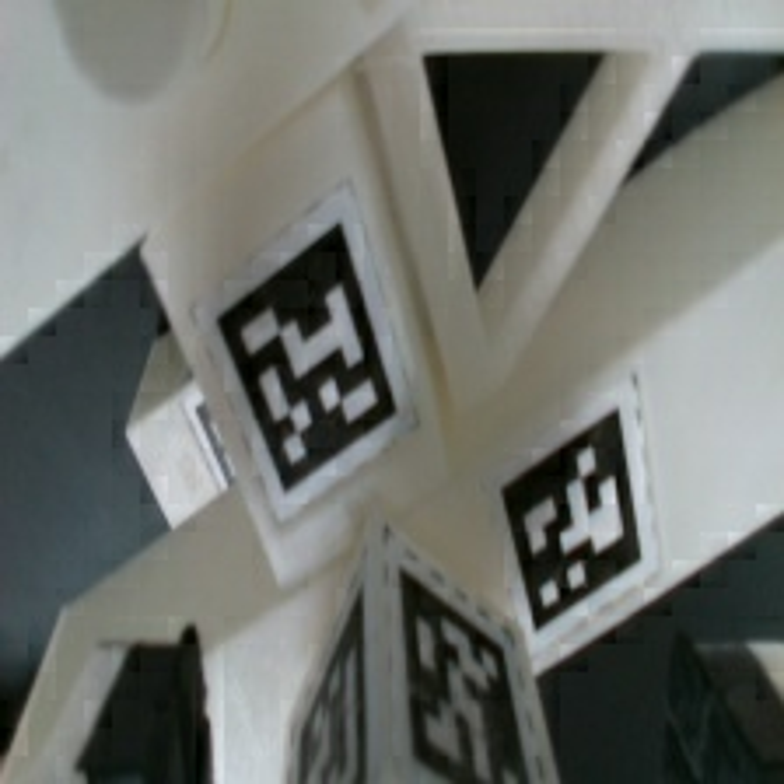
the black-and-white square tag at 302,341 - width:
24 mm
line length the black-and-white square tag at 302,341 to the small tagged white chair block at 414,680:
32 mm
